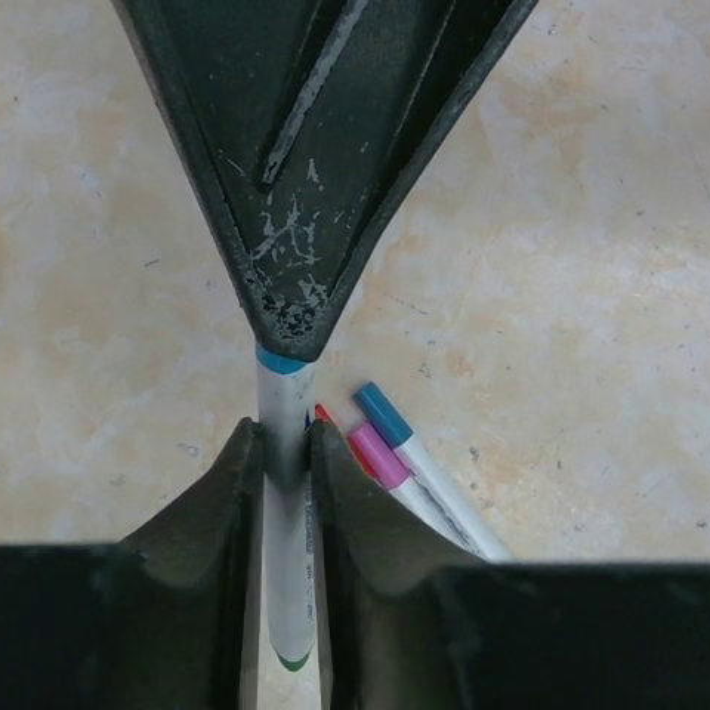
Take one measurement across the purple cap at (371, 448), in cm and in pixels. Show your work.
Real span ≈ 3.1 cm
Edges: (355, 427), (399, 484)
Apparent span = √((399 − 355)² + (484 − 427)²) = 72 px
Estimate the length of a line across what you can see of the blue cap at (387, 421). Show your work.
Real span ≈ 2.9 cm
Edges: (362, 388), (402, 441)
Apparent span = √((402 − 362)² + (441 − 388)²) = 66 px
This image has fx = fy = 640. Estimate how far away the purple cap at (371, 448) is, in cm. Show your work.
Distance from the camera = focal length × real span / apparent span = 640 × 3.1 / 72 = 27.6 cm
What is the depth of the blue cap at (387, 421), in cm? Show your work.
Distance from the camera = focal length × real span / apparent span = 640 × 2.9 / 66 = 28.1 cm
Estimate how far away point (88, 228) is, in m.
0.312
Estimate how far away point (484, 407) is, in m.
0.288
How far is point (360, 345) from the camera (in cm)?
29.5
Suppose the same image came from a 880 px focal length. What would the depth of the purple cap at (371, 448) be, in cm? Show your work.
Distance from the camera = focal length × real span / apparent span = 880 × 3.1 / 72 = 37.9 cm
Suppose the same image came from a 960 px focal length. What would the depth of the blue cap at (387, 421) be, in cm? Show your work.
Distance from the camera = focal length × real span / apparent span = 960 × 2.9 / 66 = 42.2 cm
